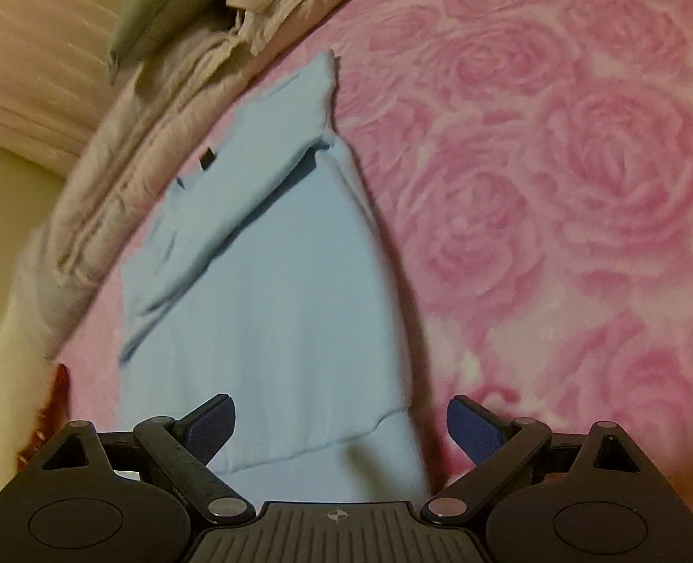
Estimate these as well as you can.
**Depth-wise, the surface at [235, 351] or the surface at [39, 327]: which comes first?
a) the surface at [39, 327] b) the surface at [235, 351]**
b

**Depth-wise, the surface at [66, 56] or the surface at [160, 12]: which comes first?
a) the surface at [160, 12] b) the surface at [66, 56]**
a

**Depth-wise, the surface at [625, 186] or the surface at [330, 401]: which comes first?
a) the surface at [330, 401] b) the surface at [625, 186]**
b

**Work out how far the surface at [375, 0] is from the camera's viewpoint.
a) 71.6 cm b) 127.0 cm c) 225.2 cm d) 40.4 cm**
d

**Please estimate how far the surface at [625, 186] lies from the surface at [330, 401].
a) 19.4 cm b) 32.1 cm**
a

**Estimate how far the surface at [375, 0] lies from the surface at [235, 351] in the physical scene.
a) 24.0 cm b) 33.7 cm c) 47.4 cm**
c

